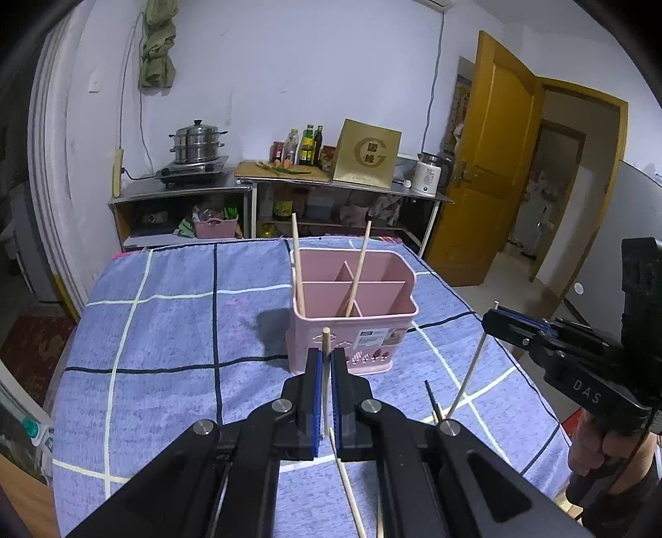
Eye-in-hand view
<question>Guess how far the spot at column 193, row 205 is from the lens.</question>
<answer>1130 millimetres.</answer>
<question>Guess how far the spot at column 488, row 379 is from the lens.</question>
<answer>343 millimetres.</answer>
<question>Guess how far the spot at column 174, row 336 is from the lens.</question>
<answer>327 millimetres.</answer>
